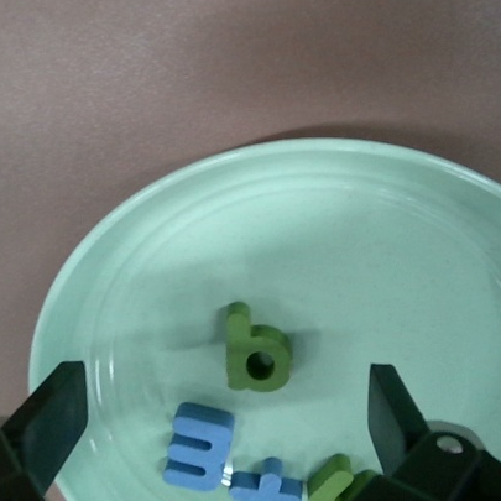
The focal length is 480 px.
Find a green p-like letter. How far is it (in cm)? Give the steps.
Pixel: (257, 349)
Edge pixels: (226, 346), (290, 346)
Apparent size = 290 − 226 = 64 px
Real size ≈ 2.3 cm
Distance from the camera = focal length × real size ÷ apparent size = 480 × 2.3 ÷ 64 = 17.2 cm
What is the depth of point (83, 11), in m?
0.15
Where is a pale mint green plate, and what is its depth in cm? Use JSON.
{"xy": [381, 252], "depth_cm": 16.6}
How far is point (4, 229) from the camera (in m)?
0.18
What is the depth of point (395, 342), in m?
0.18
